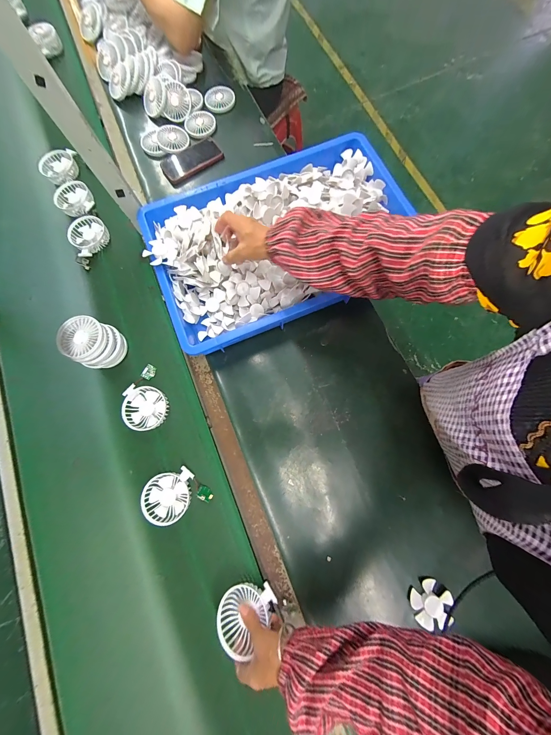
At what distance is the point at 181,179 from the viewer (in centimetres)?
68.5

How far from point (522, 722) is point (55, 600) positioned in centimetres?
58.9

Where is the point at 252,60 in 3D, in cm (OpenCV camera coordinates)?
(-7.6, -99.0, 82.1)

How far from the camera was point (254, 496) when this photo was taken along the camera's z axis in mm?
497

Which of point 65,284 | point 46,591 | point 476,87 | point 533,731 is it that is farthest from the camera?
point 476,87

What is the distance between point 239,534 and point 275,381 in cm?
30.5

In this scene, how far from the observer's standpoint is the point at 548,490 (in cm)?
17.3

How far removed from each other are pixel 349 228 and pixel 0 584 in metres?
0.842

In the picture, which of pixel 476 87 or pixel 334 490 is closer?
pixel 334 490

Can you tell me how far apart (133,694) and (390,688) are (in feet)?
2.249

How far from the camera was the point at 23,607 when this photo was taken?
0.430m

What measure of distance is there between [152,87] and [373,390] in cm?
97.1

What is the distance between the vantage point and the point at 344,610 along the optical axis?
17.89 inches

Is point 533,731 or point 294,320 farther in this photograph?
point 294,320

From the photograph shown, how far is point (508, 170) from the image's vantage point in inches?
55.21

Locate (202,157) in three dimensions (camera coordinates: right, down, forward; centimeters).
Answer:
(-20.2, -58.0, 70.4)

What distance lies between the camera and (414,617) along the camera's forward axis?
439 millimetres

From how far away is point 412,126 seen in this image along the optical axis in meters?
1.504

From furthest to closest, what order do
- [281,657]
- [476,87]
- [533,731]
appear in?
1. [476,87]
2. [281,657]
3. [533,731]

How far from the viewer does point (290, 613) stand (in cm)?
43.6

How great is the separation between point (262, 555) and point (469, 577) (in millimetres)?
364

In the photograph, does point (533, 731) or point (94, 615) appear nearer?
point (533, 731)

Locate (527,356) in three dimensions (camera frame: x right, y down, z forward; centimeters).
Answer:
(22.3, -1.0, 22.5)
